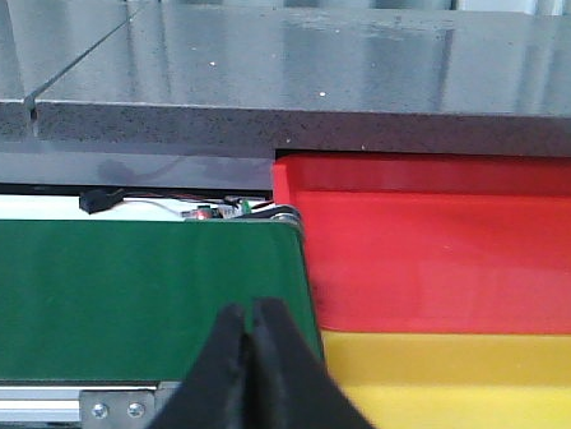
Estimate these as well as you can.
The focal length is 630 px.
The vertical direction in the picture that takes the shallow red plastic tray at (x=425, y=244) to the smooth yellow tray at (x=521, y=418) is down.
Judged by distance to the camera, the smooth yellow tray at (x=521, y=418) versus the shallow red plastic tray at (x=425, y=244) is closer.
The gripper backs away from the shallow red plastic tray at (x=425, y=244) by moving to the left.
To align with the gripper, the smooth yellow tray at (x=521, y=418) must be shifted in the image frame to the left.
